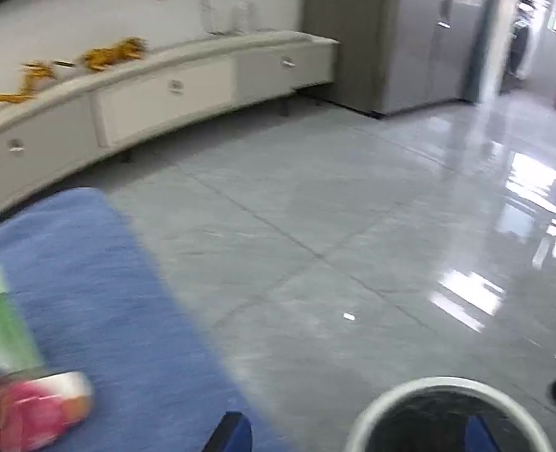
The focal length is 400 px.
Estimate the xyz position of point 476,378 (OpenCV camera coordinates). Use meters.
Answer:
(0.409, 0.309, 0.697)

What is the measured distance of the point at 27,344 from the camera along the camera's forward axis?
0.714 ft

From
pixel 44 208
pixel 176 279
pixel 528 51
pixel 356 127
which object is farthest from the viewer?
pixel 528 51

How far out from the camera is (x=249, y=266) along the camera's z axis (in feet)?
3.301

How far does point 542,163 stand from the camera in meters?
1.669

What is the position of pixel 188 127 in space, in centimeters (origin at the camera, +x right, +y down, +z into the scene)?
(-43.8, -48.4, 184.1)

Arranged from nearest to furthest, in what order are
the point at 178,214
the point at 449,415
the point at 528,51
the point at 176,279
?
the point at 449,415, the point at 176,279, the point at 178,214, the point at 528,51

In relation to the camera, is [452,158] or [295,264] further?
[452,158]

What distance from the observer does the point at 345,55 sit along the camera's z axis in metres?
1.858

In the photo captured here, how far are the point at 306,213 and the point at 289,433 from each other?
70.5 cm

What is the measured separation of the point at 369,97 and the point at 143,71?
3.510 ft

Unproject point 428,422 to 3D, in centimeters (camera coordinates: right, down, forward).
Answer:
(19.0, 25.0, 43.2)

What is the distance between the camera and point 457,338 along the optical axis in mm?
789

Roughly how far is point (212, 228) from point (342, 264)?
15.78 inches

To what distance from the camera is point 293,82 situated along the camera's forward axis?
1830mm

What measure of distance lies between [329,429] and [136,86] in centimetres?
130.2

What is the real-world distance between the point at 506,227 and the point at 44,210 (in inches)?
50.29

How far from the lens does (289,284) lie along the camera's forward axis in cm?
94.9

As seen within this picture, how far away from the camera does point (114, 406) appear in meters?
0.200

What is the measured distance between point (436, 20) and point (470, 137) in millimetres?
662

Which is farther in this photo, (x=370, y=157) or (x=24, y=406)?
(x=370, y=157)

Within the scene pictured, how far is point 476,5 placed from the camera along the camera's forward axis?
1.868 meters

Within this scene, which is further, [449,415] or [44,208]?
[449,415]
